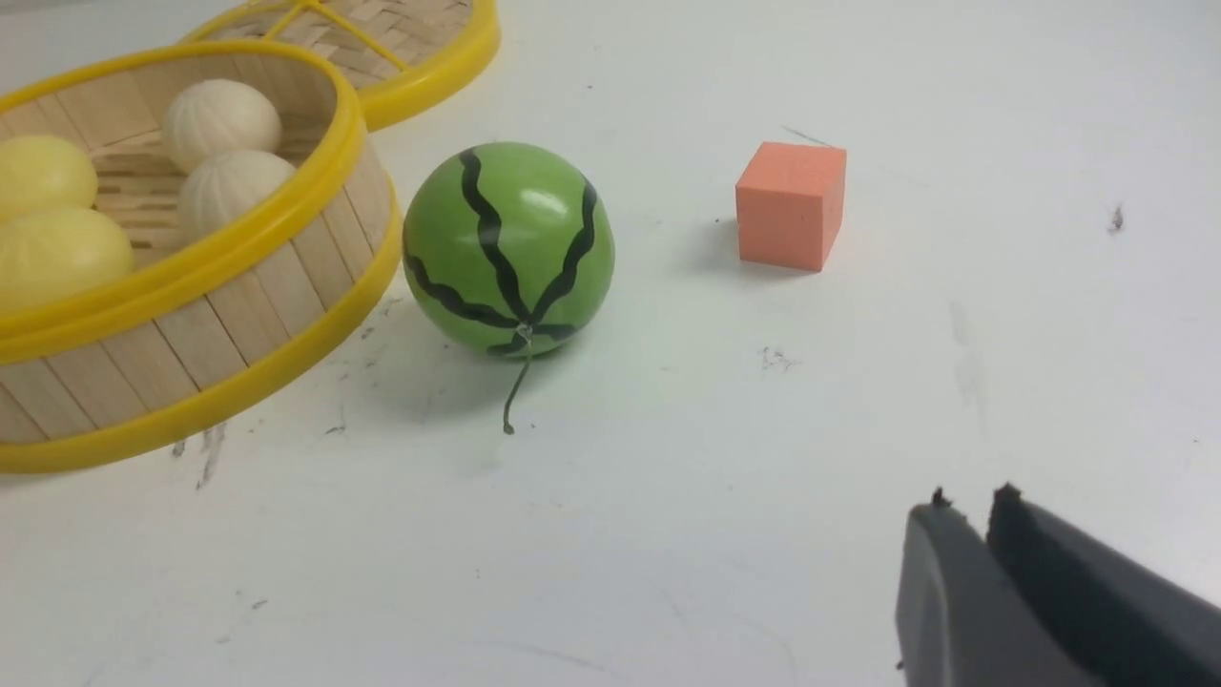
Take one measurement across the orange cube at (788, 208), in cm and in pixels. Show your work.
Actual size ≈ 4.8 cm
Edges: (785, 266), (793, 144)
Apparent size = √((793 - 785)² + (266 - 144)²) = 122 px
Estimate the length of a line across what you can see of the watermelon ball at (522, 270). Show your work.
Actual size ≈ 7.2 cm
Edges: (447, 160), (569, 338)
Apparent size = √((569 - 447)² + (338 - 160)²) = 216 px
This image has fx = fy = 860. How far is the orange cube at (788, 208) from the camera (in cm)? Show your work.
Depth = focal length · actual size / apparent size = 860 · 4.8 / 122 = 33.8 cm
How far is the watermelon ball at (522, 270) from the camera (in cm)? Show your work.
Depth = focal length · actual size / apparent size = 860 · 7.2 / 216 = 28.7 cm
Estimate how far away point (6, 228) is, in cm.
33.1
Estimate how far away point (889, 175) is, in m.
0.376
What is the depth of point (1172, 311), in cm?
29.2
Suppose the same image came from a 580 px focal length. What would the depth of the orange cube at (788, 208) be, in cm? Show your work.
Depth = focal length · actual size / apparent size = 580 · 4.8 / 122 = 22.8 cm
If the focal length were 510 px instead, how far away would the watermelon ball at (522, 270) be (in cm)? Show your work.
Depth = focal length · actual size / apparent size = 510 · 7.2 / 216 = 17.0 cm
